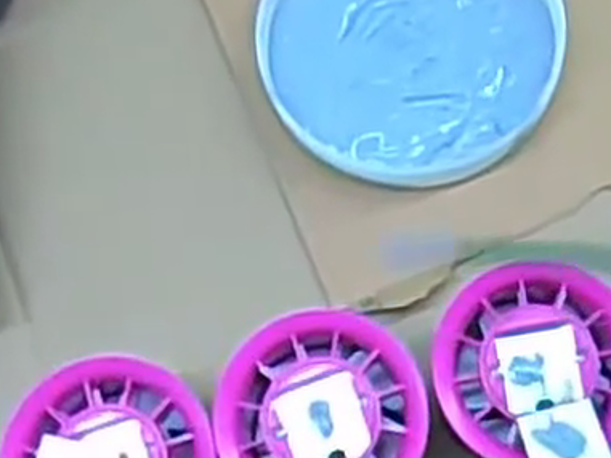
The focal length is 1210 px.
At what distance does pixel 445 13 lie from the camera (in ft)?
1.349

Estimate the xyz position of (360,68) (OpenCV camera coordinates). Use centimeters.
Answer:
(1.8, -5.4, 40.6)

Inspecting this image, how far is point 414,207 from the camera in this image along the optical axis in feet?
1.300

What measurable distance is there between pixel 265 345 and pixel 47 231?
109 millimetres

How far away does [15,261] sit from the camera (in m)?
0.408

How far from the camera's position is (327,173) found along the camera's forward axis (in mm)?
401

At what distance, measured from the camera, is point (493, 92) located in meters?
0.399

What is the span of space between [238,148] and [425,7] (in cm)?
8.1

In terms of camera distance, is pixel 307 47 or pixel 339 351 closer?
pixel 339 351

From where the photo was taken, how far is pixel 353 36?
0.410 m

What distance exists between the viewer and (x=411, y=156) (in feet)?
1.292

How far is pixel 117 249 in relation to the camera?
40.7 cm

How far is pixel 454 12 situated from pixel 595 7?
0.052 meters

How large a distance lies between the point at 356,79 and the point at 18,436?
0.515 feet

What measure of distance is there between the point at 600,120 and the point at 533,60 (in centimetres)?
3.3

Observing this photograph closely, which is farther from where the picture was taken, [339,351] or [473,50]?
[473,50]

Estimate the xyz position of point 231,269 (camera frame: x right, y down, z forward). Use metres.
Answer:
(-0.024, 0.013, 0.401)

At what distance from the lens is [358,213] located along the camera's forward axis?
39.7 cm

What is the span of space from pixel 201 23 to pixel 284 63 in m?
0.040

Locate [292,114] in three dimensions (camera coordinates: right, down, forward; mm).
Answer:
(-4, -38, 398)
